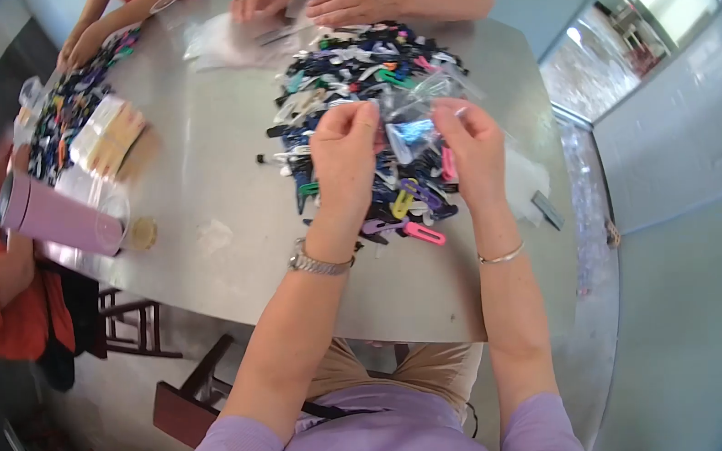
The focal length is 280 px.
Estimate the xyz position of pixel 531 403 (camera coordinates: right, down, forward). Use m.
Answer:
(0.169, 0.177, 0.197)

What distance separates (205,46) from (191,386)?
798mm

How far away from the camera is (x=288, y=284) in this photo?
10.16 inches

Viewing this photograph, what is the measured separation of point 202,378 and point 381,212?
25.20 inches

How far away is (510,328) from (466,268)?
0.14 metres

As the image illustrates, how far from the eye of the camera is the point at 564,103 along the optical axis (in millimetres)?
1671

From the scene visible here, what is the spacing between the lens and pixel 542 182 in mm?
381

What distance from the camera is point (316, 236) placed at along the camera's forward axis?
0.26m

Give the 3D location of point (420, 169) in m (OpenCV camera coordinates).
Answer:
(0.080, -0.075, 0.366)

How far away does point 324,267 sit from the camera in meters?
0.26

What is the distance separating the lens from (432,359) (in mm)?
503

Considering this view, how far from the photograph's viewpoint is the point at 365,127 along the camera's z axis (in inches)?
9.96

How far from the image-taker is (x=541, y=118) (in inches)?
16.58

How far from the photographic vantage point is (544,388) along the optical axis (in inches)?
8.61

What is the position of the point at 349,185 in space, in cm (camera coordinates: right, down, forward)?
(-1.0, -3.5, 24.5)

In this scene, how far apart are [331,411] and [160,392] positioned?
52.3cm
